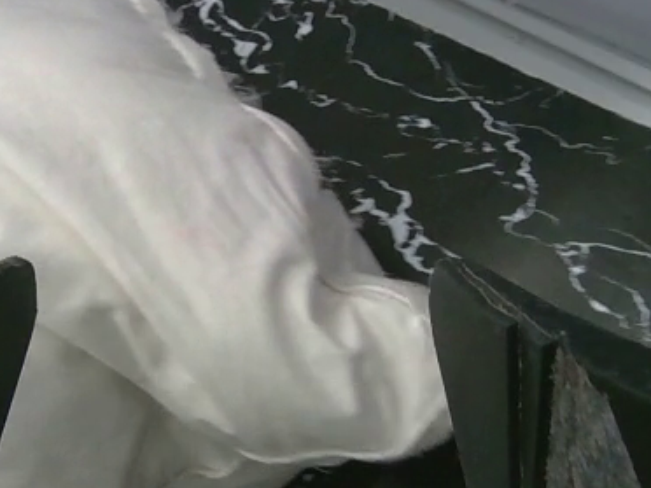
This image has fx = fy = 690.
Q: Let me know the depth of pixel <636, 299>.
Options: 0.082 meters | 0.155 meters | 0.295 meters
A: 0.295 meters
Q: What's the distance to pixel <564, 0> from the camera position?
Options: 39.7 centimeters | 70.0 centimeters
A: 39.7 centimeters
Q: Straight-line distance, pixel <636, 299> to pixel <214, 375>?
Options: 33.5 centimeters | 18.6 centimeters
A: 18.6 centimeters
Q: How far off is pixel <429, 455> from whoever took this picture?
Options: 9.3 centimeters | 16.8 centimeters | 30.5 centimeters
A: 30.5 centimeters
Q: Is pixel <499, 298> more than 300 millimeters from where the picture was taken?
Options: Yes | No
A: No
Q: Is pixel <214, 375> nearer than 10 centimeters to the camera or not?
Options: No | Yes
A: No
